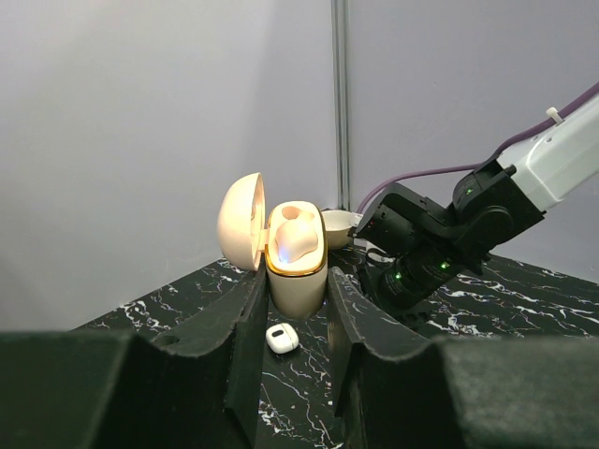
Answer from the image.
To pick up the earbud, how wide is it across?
14 mm
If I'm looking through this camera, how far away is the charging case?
127 mm
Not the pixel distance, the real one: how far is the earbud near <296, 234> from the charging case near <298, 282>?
18 mm
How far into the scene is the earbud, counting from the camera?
132 mm
